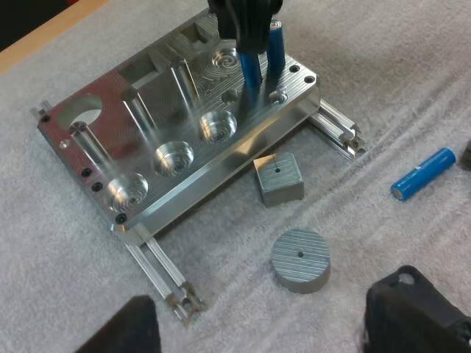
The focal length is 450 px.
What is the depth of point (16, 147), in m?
0.544
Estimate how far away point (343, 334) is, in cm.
36.7
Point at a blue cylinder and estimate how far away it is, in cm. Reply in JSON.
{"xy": [252, 74], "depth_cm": 43.8}
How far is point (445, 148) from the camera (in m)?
0.425
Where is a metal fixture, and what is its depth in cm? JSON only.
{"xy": [151, 99], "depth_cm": 46.5}
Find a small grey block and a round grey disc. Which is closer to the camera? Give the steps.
Small grey block: pixel (278, 179), depth ≈ 42.1 cm
Round grey disc: pixel (300, 259), depth ≈ 37.7 cm
Comparison: 37.7 < 42.1
Closer to the camera: round grey disc
